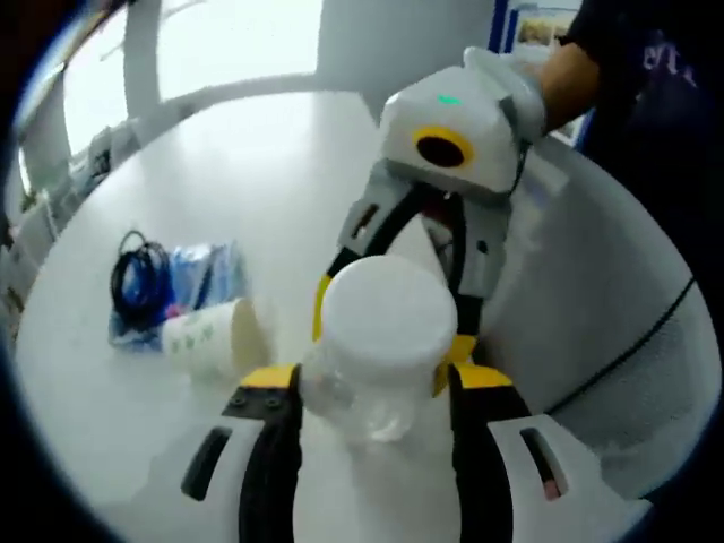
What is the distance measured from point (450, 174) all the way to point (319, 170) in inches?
15.78

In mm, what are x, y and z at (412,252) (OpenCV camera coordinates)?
(53, -18, 314)

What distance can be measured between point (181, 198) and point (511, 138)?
537 mm

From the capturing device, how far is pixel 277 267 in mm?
274

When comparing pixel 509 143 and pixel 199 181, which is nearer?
pixel 509 143

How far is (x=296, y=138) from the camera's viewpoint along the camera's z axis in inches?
23.23

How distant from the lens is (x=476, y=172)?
3.97 inches

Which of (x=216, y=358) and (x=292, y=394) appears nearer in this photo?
(x=292, y=394)

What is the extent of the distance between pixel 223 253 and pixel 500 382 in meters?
0.30

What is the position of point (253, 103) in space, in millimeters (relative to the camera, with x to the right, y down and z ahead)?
(-737, -1016, 1110)

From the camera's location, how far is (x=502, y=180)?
0.10 meters

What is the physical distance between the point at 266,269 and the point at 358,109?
991 mm

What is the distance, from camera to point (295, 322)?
0.751 ft

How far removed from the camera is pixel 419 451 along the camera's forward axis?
155 millimetres

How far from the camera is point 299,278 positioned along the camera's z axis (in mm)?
267

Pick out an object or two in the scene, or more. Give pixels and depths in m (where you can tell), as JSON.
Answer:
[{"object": "paper cup", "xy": [215, 337], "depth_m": 0.147}, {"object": "clear plastic bottle", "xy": [373, 351]}, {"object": "white table", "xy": [249, 170], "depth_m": 0.443}, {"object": "blue packet", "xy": [204, 277], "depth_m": 0.228}]

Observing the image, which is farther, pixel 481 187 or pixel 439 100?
pixel 481 187

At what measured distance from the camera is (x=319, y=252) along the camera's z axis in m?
0.30
